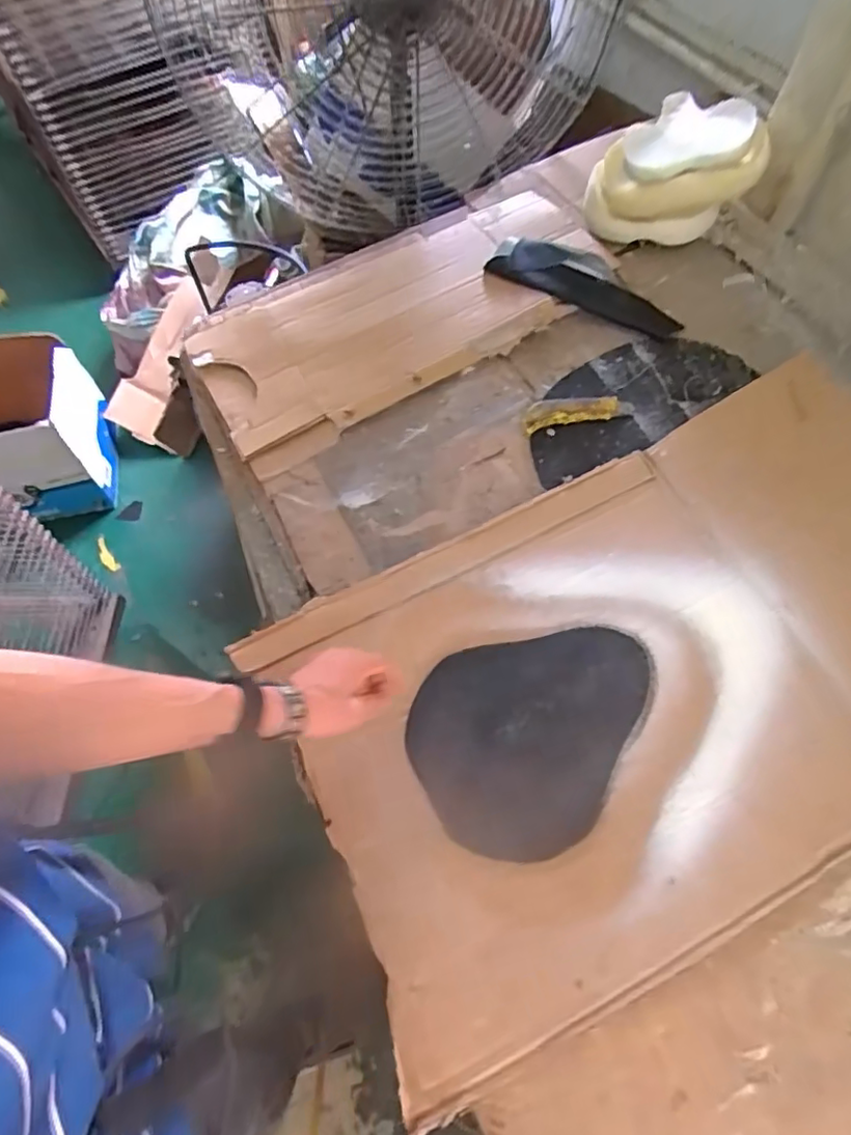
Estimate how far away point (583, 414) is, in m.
0.788
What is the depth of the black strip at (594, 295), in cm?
88.1
